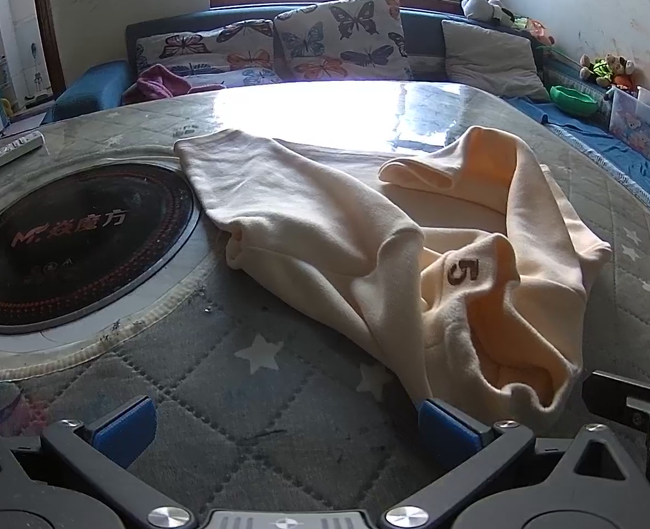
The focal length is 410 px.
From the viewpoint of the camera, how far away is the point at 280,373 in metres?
0.193

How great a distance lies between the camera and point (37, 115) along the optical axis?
2762mm

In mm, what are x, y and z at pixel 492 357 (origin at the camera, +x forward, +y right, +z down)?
(170, 76, 40)

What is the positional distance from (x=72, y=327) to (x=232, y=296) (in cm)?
10.3

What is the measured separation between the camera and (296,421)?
0.570ft

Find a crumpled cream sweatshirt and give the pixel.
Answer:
[374, 244]

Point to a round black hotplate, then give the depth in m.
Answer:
(77, 244), 0.274 m

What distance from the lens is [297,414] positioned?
17.6 cm

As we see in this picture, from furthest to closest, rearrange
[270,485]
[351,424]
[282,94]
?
1. [282,94]
2. [351,424]
3. [270,485]

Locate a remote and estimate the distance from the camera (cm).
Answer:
(14, 147), 40.4 cm

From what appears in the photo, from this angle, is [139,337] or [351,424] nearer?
[351,424]

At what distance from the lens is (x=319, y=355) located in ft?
0.665

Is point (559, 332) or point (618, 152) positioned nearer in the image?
point (559, 332)

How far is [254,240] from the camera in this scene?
0.749ft

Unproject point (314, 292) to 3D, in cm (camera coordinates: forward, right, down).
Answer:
(21.5, -0.6, 1.5)

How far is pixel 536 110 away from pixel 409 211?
5.855 ft

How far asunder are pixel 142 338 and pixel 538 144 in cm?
50.2

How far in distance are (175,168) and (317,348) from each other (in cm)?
25.3

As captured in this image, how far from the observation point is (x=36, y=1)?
125.9 centimetres

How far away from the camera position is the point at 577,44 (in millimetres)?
1868
